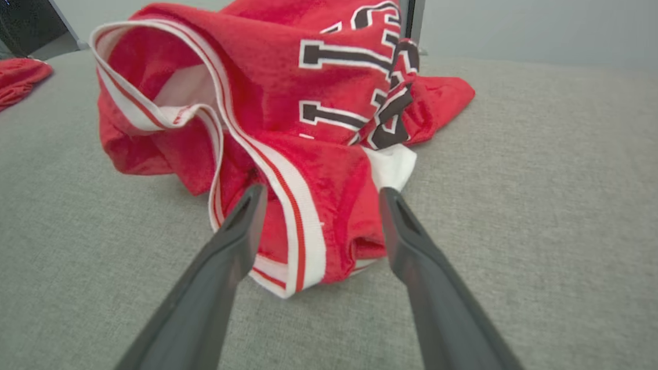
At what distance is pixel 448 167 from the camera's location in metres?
0.197

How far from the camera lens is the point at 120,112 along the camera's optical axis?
13.0 centimetres

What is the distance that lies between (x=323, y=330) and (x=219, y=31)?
15.1cm

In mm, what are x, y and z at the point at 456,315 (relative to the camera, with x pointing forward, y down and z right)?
(64, 29, 29)

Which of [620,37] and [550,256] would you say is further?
[620,37]

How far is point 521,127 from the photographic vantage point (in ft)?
0.727

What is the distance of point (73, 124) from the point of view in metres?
0.281

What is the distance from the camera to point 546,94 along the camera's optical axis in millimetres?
254

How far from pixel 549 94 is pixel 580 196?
126 mm

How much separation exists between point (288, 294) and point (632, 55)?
703mm

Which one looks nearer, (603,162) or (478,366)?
(478,366)

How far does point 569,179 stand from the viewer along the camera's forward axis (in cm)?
18.5

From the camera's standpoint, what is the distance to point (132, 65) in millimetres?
130

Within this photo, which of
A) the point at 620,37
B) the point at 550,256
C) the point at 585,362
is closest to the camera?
the point at 585,362

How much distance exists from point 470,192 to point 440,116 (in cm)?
6.9

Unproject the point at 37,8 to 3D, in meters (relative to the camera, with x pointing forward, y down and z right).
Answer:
(1.500, -1.030, -1.702)

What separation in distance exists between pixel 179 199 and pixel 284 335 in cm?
12.0

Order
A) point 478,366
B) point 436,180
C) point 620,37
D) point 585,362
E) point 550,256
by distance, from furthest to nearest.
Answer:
point 620,37 > point 436,180 > point 550,256 > point 585,362 > point 478,366

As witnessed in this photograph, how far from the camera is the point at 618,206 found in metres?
0.169

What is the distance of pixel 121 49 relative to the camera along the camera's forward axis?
0.123 metres

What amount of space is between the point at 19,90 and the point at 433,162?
506 mm

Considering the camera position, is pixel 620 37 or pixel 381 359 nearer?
pixel 381 359

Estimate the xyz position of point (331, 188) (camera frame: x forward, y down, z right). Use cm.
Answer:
(13.6, 0.2, 0.1)
